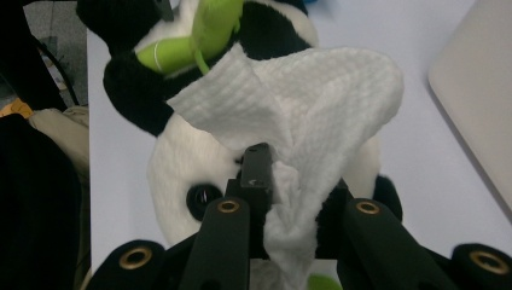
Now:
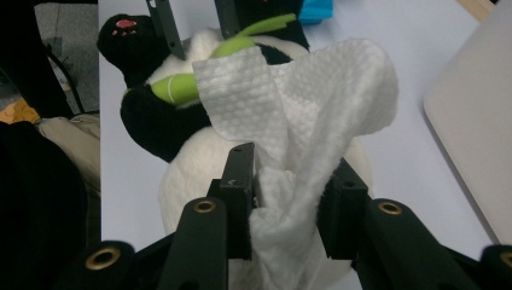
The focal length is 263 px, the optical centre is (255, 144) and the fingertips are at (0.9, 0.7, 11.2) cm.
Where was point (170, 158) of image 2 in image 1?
[158, 131]
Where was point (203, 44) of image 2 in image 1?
[190, 5]
